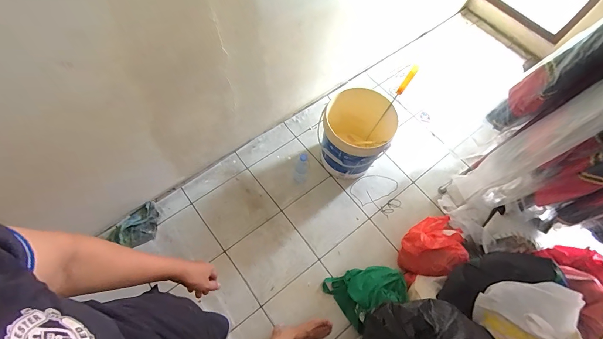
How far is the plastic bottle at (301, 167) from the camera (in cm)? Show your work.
Edge pixels: (304, 152), (298, 182)
Actual span: about 14.3 cm
Apparent span = sqrt((304 - 298)^2 + (182 - 152)^2) = 31 px
Focal length: about 300 px
Depth = focal length * actual span / apparent span = 300 * 14.3 / 31 = 138.4 cm
